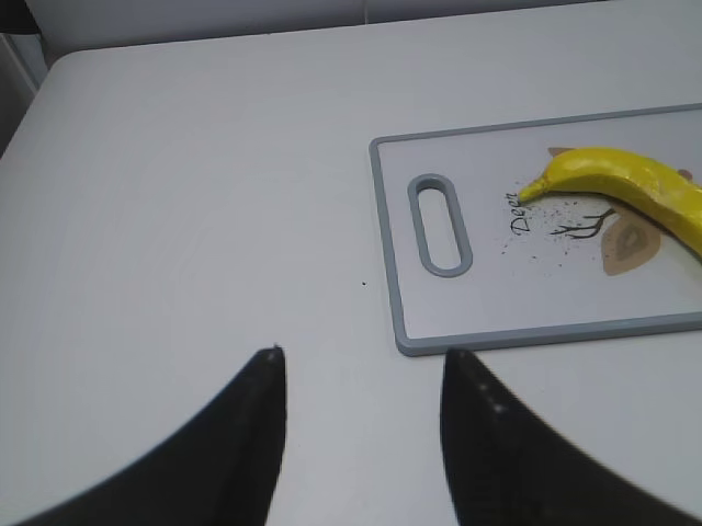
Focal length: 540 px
The approach-axis offset between the TCP and the board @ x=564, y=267 is 25.1cm.
For the fingertips to be even with the banana, the arm must advance 28.9cm.
Relative to the end effector, the board falls on the right.
The horizontal offset in the image from the tool tip to the banana is 19.6cm to the right.
